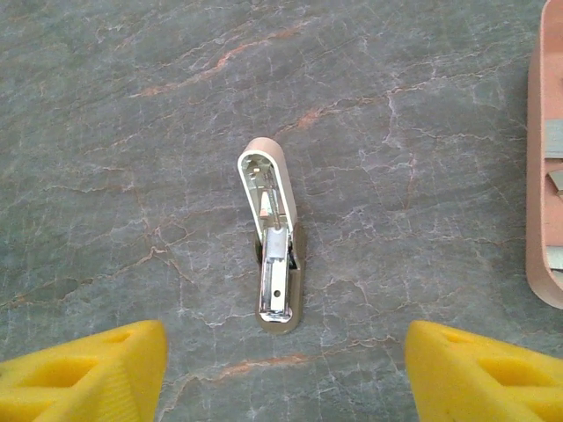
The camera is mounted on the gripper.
Input: Calculate the distance from the point at 294,187 to the point at 132,37. (in cm) A rough figure will do.
Output: Around 27 cm.
Input: Where in the image do you see the pale pink stapler, and how far from the camera (in cm)?
Output: 274,255, 20 cm
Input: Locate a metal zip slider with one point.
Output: I'd need a view that shows the metal zip slider, and this one doesn't.
